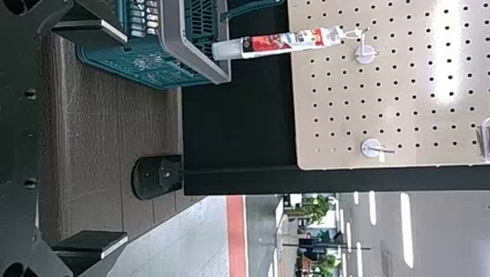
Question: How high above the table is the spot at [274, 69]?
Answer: Around 22.3 centimeters.

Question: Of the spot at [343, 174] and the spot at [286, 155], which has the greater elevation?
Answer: The spot at [343, 174].

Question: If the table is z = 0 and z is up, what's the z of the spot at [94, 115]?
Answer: Around 0.0 centimeters.

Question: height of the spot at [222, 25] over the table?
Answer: Around 13.9 centimeters.

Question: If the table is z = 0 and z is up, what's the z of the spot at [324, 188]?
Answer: Around 30.5 centimeters.

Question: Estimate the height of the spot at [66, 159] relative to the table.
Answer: Around 0.0 centimeters.

